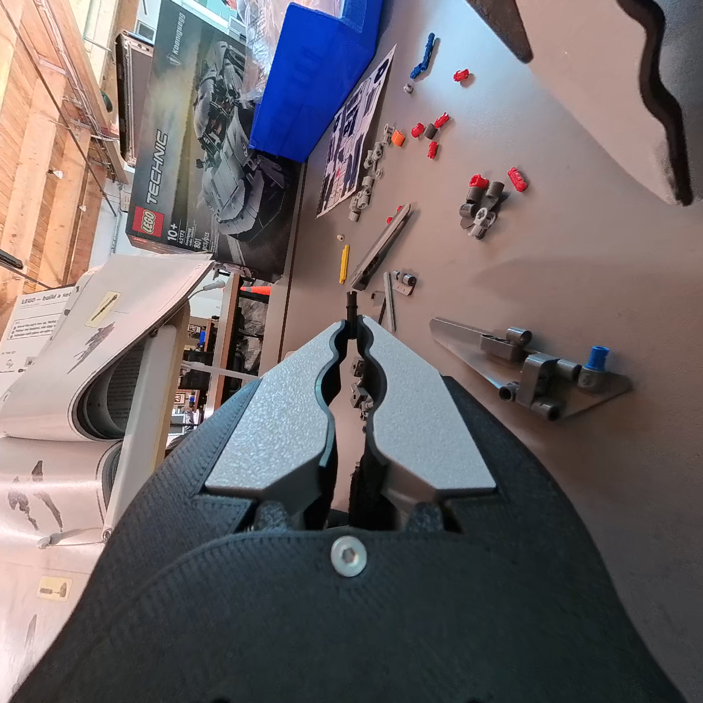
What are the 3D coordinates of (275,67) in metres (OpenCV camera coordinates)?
(-0.094, -0.351, 0.364)

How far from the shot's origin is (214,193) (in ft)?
1.729

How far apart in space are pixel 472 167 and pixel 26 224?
6529 millimetres

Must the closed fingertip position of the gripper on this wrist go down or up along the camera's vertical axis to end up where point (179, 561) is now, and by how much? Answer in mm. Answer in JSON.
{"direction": "down", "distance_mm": 50}

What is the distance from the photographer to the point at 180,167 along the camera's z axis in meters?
0.500

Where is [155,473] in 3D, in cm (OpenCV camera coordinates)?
(-4.4, 2.8, 6.7)

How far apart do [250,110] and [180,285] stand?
16.72 inches

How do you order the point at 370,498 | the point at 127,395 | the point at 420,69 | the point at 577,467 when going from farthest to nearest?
the point at 127,395 > the point at 420,69 > the point at 370,498 > the point at 577,467

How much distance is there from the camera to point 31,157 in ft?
14.071

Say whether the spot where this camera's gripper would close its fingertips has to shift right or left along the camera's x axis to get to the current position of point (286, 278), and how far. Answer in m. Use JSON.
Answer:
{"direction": "left", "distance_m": 0.125}

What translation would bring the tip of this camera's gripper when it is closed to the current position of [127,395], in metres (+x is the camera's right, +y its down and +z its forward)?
(-0.235, 0.061, 0.158)

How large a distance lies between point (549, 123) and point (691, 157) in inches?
2.68

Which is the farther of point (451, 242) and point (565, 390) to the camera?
point (451, 242)

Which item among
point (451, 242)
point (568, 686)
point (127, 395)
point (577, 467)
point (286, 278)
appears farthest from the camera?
point (286, 278)

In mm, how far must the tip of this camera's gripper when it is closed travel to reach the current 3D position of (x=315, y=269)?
302

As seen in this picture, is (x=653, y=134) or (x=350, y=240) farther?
(x=350, y=240)

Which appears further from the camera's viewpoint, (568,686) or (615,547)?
(615,547)

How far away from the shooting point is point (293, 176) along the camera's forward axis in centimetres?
58.9

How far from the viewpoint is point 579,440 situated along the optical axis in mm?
115

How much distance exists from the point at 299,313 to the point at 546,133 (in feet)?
1.202

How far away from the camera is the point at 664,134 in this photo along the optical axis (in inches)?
3.18

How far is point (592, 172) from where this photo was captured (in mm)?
125

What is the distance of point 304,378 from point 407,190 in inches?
8.57

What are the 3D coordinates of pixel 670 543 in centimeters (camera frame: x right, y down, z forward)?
(9.8, 5.9, 9.1)

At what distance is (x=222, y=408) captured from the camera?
8.3cm

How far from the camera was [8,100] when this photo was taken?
12.473 feet

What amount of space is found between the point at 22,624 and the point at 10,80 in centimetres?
655.7
